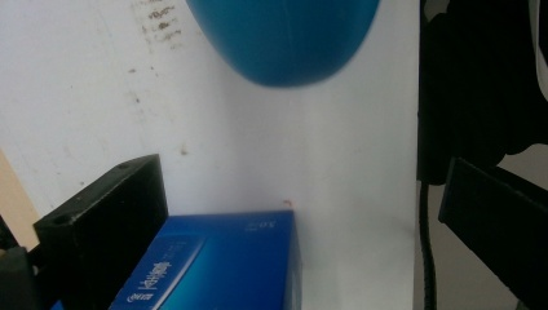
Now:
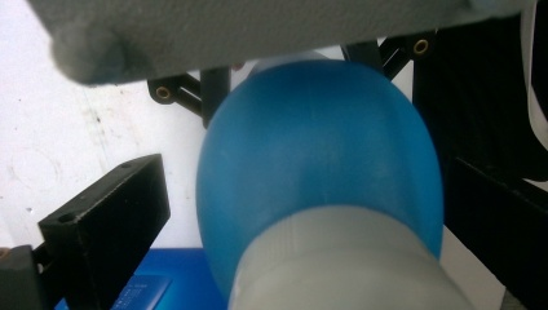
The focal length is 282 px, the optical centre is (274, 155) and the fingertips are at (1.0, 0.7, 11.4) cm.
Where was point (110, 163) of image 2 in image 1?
[149, 139]
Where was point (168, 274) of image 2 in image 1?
[204, 234]
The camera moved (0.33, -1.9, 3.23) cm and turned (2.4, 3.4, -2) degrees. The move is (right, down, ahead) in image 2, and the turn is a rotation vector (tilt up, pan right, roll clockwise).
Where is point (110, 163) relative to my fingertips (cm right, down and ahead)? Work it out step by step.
Match in image 1: (149, 139)
Lens distortion: small
With the camera's turn undone = (149, 139) rotated by (-2.4, -3.4, 2) degrees = (129, 146)
Disparity in x = 129 - 110 = 19 px
Pixels from centre = 129 - 274 = -145 px
Depth = (focal length * move right - pixels from centre * move ahead) / disparity = (282 * 0.33 - (-145) * 3.23) / 19 = (93.06 - (-468.35)) / 19 = 561.41 / 19 = 29.5 cm
Right of the camera: about -17.3 cm
Down from the camera: about 0.9 cm
From the fingertips = (right, down, depth) - fingertips = (-17.3, 0.9, 29.5) - (1.0, 0.7, 11.4) = (-18.3, 0.2, 18.1) cm
Between the fingers? no
